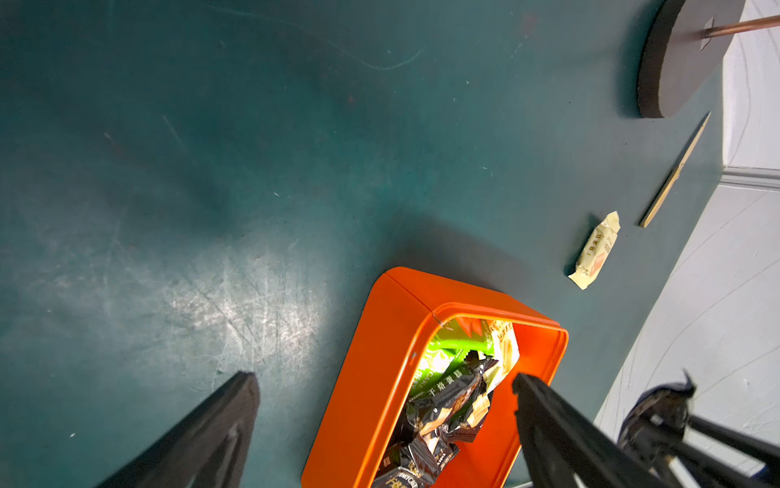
Q1. How far are the pincers' tips from the pale yellow packet at pixel (602, 239)? No need to be exact.
A1. 35 cm.

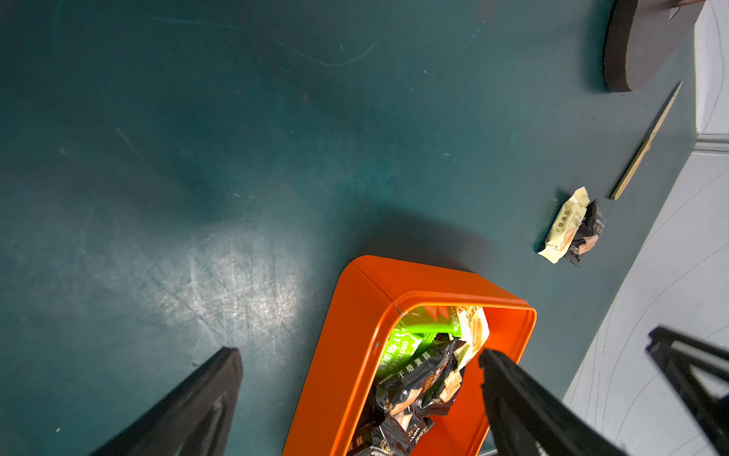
Q2. How far are the pincers' tips from the black packet at pixel (588, 233)? No need to be exact.
A2. 39 cm.

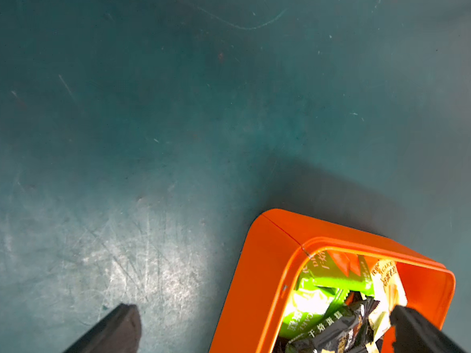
Q3. How far are the pincers' tips from the green packet at pixel (334, 269)? No need to be exact.
A3. 10 cm.

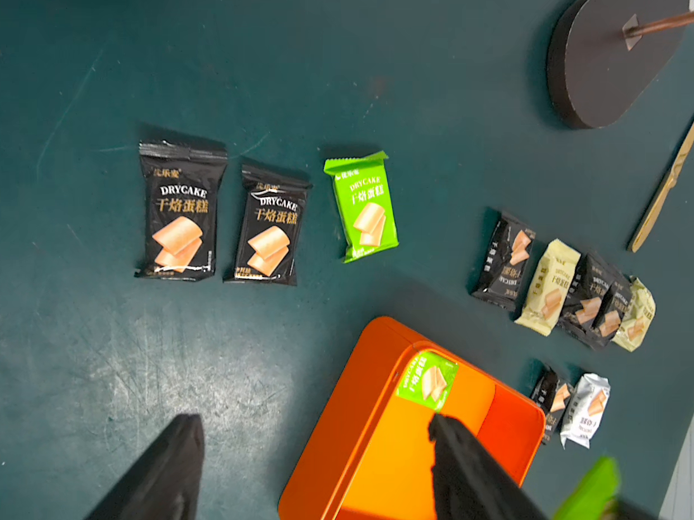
Q4. How far are the pincers' tips from the green packet at pixel (362, 191)? No need to be exact.
A4. 20 cm.

